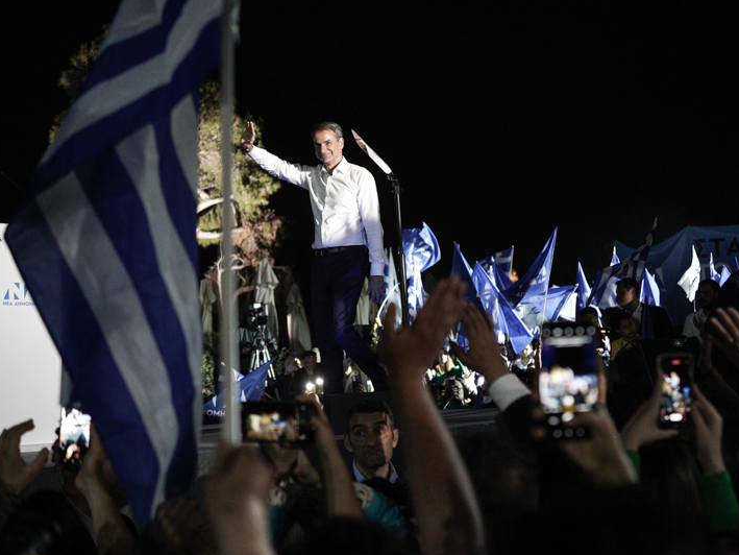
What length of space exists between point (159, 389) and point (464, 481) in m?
1.20

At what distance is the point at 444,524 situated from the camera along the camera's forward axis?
1915 mm

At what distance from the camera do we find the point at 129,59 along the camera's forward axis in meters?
2.93

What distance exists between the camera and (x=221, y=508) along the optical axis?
5.56 ft

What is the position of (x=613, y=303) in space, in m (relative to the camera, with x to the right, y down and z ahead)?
(4.94, 0.52, 17.72)

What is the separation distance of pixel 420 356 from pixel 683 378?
1.14 metres

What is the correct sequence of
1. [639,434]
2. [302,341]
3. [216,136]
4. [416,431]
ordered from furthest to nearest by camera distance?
[302,341] > [216,136] > [639,434] > [416,431]

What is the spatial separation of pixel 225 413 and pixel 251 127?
4.36 metres

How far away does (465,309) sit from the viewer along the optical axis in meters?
2.70

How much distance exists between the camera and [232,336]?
8.49 feet

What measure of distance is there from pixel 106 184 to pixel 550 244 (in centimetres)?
1403

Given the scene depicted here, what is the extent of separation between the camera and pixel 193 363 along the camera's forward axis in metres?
2.83

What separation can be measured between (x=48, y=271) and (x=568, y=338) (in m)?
1.68

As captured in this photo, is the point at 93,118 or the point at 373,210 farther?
the point at 373,210

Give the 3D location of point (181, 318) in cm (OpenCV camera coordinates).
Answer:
(-62, 13, 285)

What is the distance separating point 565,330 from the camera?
241 centimetres

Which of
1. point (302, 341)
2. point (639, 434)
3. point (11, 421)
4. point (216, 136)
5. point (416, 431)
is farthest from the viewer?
point (302, 341)

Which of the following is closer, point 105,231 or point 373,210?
point 105,231

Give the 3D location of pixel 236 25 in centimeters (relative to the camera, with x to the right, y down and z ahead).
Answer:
(-45, -84, 288)

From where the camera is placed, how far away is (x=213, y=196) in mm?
22329

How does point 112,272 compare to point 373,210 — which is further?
point 373,210

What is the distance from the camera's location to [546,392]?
7.65ft

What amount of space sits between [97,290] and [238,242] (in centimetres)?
2235
